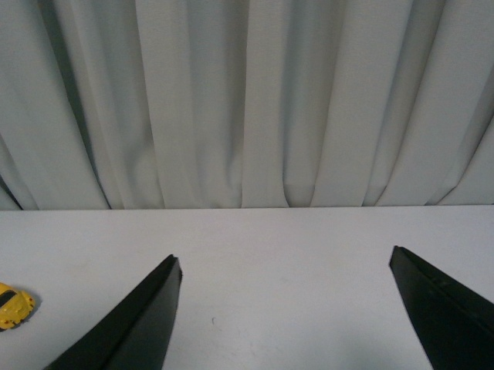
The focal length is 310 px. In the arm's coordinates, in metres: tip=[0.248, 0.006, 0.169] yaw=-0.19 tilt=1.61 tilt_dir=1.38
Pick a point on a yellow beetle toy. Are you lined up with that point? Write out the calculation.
Yellow beetle toy: at (12, 307)
Spot straight below the gripper: below the picture
Error right in the picture ≈ -0.293 m
Error up in the picture ≈ 0.178 m
Picture right, in the arm's axes = (cos(yaw), sin(yaw)) = (cos(-0.19), sin(-0.19)) = (0.982, -0.189)
Picture up, in the arm's axes = (-sin(yaw), cos(yaw)) = (0.189, 0.982)
Move = error right × picture right + error up × picture up = -0.293 × (0.982, -0.189) + 0.178 × (0.189, 0.982) = (-0.254, 0.230) m
Goal = tip + move = (0.248, 0.006) + (-0.254, 0.230) = (-0.006, 0.236) m
Distance to move = √((-0.254)² + 0.230²) = 0.343 m
Lined up (within 0.02 m)? 0.343 ≥ 0.02, so no
